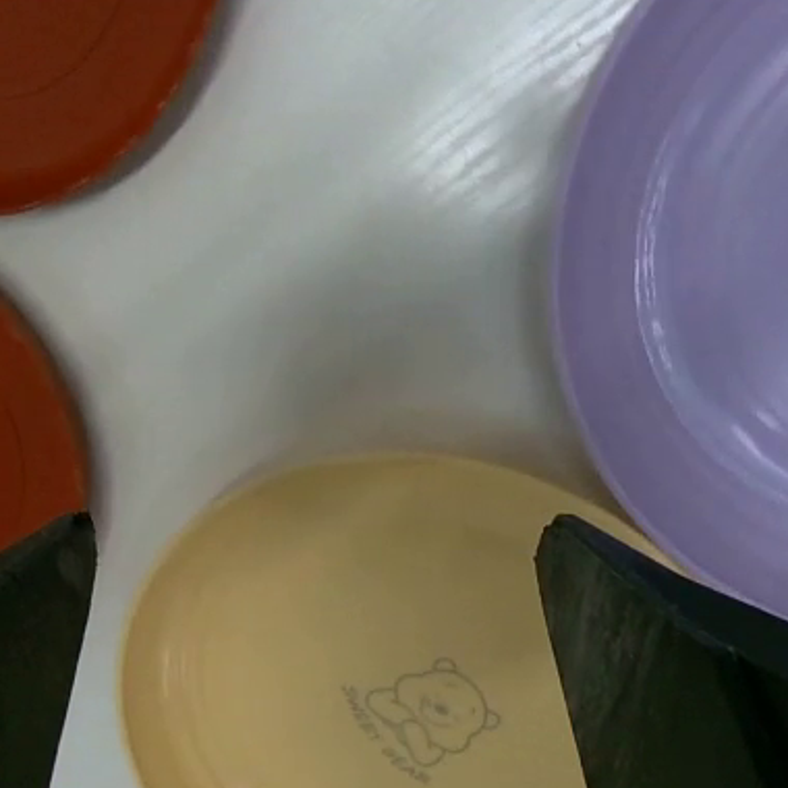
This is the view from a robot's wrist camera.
(1) L/R offset to the lilac plate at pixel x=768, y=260 from the tips? (Unit: inches) Positive means right.
Solution: 4.5
(2) How far does the arm still need to advance before the fingertips are even with the lilac plate? (Unit: inches)
Solution: 3.1
